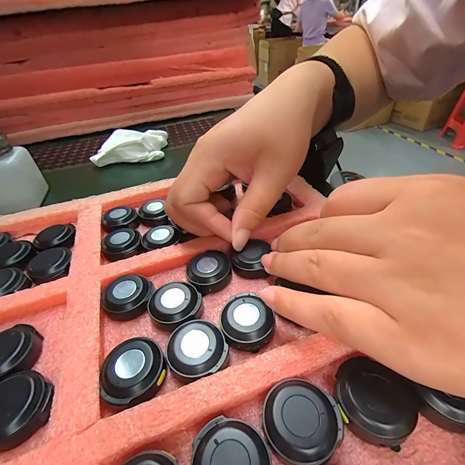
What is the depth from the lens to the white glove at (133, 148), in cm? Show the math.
Edges: (98, 150), (167, 143)
Actual span across the line of sight ~ 9.9 cm
Span in pixels = sqrt((167 - 98)**2 + (150 - 143)**2) = 69 px
Focal length ~ 270 px
Depth = focal length * actual span / span in pixels = 270 * 9.9 / 69 = 38.7 cm
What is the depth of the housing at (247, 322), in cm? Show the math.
Edges: (248, 292), (248, 351)
Actual span across the line of sight ~ 3.2 cm
Span in pixels = 351 - 292 = 59 px
Depth = focal length * actual span / span in pixels = 270 * 3.2 / 59 = 14.6 cm
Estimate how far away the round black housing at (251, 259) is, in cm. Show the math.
Edges: (235, 252), (269, 252)
Actual span across the line of sight ~ 2.3 cm
Span in pixels = 269 - 235 = 34 px
Depth = focal length * actual span / span in pixels = 270 * 2.3 / 34 = 18.3 cm
